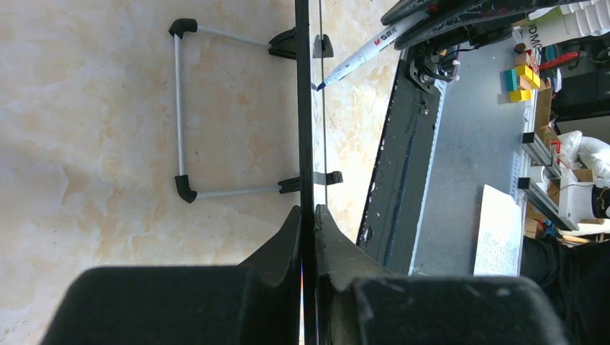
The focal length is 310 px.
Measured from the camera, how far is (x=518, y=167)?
0.773 m

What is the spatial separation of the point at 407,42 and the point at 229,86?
0.575ft

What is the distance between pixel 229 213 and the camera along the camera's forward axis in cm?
29.4

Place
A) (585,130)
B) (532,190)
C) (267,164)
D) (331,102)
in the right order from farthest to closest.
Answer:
(585,130) > (532,190) > (331,102) > (267,164)

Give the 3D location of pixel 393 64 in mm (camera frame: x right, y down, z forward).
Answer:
(125, -163, 466)

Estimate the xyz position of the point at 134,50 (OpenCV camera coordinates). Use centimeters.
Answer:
(-14.1, -9.8, 24.7)

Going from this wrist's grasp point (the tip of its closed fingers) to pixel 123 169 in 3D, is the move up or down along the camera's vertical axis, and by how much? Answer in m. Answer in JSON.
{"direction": "up", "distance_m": 0.022}

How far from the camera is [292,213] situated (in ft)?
0.424

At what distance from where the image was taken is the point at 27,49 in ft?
0.679

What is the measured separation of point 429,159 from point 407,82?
132 mm

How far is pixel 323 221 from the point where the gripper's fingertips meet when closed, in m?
0.031

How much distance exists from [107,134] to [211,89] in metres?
0.095

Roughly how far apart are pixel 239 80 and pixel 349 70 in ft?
0.475

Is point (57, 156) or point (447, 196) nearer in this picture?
point (57, 156)

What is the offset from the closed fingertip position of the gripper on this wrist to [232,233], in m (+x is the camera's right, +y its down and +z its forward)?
(-0.073, 0.039, 0.146)

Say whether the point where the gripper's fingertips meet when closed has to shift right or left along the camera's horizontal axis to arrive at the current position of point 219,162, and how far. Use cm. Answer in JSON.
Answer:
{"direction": "left", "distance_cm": 8.5}

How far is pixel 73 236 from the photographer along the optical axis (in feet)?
0.718

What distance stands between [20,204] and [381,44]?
25.5 cm

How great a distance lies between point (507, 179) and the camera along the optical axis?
72.8cm

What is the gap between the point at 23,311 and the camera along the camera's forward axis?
0.662 feet

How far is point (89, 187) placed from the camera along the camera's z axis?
226mm

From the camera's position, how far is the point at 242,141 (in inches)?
11.99

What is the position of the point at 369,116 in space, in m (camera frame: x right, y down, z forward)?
(0.081, -0.078, 0.427)

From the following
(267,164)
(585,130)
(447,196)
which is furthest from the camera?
(585,130)

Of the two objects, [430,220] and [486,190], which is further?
[486,190]

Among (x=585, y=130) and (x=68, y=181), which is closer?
(x=68, y=181)

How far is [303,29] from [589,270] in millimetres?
1112
